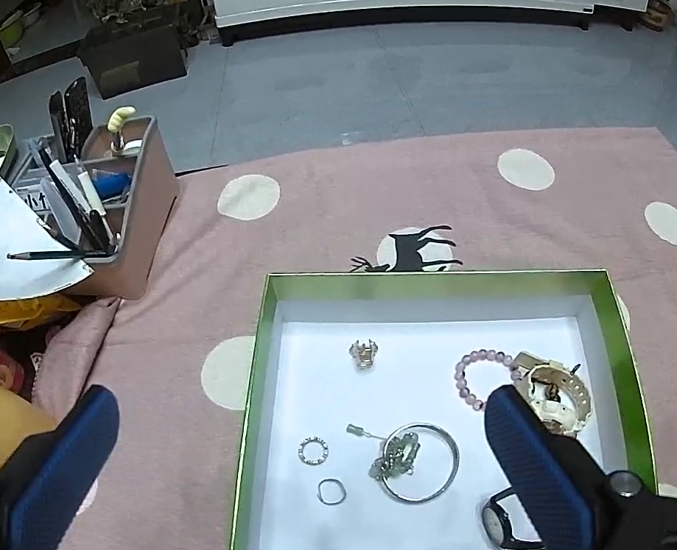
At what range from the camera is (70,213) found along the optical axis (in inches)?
14.72

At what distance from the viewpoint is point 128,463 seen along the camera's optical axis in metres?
0.322

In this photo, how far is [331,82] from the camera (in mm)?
1446

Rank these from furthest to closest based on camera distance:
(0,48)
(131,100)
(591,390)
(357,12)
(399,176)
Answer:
(0,48) > (357,12) > (131,100) > (399,176) > (591,390)

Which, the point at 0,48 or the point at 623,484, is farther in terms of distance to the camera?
the point at 0,48

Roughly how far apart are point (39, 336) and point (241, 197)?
27.4 cm

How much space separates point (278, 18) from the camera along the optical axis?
5.234 ft

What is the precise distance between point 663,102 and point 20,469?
204.2cm

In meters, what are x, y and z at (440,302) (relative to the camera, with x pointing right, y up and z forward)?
(0.082, -0.023, 0.360)

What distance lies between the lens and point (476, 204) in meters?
0.470

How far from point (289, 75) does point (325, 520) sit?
1.485m

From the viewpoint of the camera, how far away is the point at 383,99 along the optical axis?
1.372 m

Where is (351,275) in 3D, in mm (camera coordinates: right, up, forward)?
(10, 0, 333)

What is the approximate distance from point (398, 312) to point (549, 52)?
1727 mm

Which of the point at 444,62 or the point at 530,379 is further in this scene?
the point at 444,62

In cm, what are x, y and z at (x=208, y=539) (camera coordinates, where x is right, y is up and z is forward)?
(-9.3, -20.0, 28.8)

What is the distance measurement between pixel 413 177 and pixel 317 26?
1475 mm

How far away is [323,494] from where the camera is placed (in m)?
0.308

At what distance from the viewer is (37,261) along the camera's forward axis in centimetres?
32.3

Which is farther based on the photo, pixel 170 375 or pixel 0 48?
pixel 0 48

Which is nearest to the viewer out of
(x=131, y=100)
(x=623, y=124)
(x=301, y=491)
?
(x=301, y=491)

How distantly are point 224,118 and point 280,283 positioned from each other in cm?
117.7

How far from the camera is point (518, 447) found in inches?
3.70
